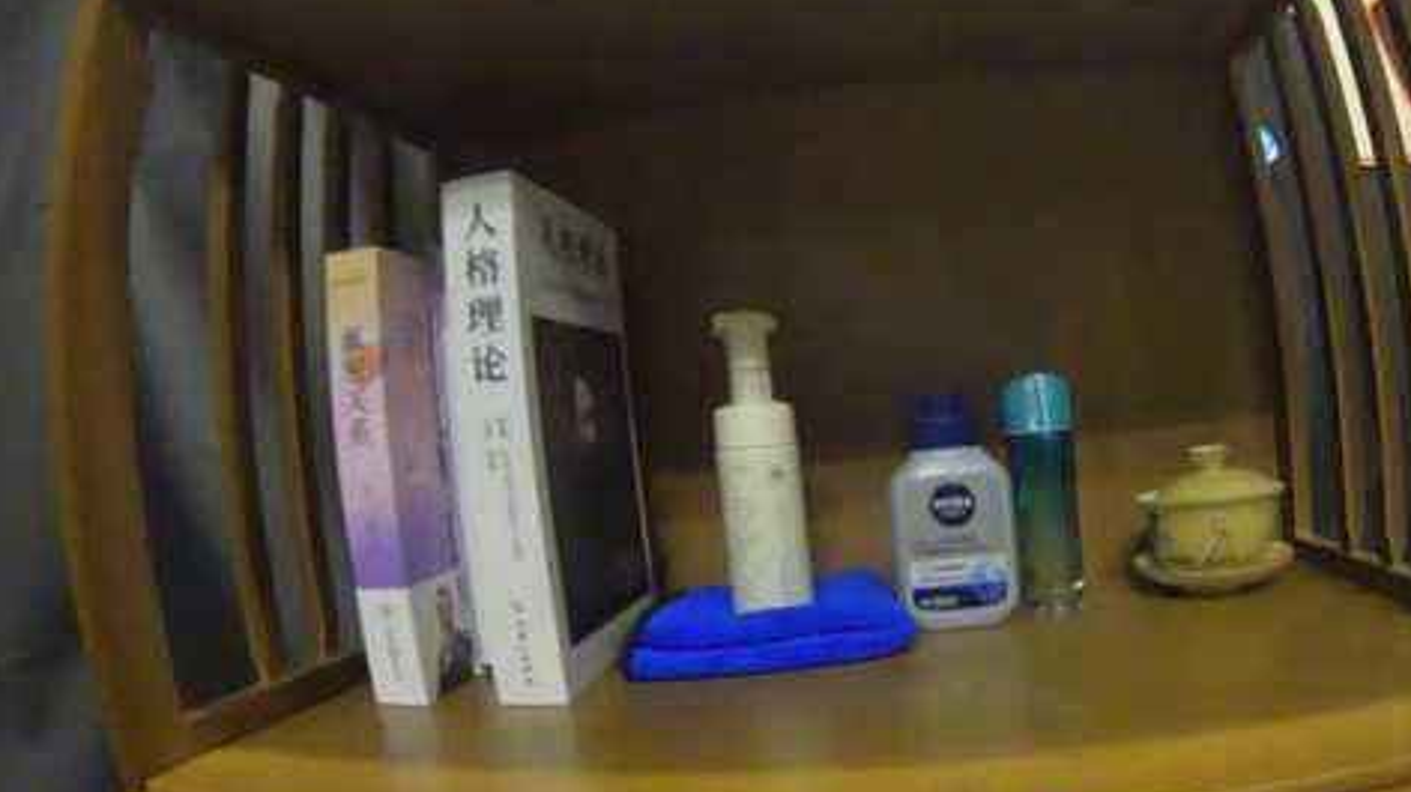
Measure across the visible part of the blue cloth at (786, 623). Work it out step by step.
Real size ≈ 12.8 cm
Opposite edges: (634, 643), (904, 609)
Apparent size = √((904 - 634)² + (643 - 609)²) = 272 px
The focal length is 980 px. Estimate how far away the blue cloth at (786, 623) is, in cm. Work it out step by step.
Depth = focal length × real size / apparent size = 980 × 12.8 / 272 = 46.1 cm
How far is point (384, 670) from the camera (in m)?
0.413
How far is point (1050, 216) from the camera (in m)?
0.602
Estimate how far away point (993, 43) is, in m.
0.540
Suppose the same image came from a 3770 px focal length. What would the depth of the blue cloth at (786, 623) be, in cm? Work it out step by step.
Depth = focal length × real size / apparent size = 3770 × 12.8 / 272 = 177.4 cm
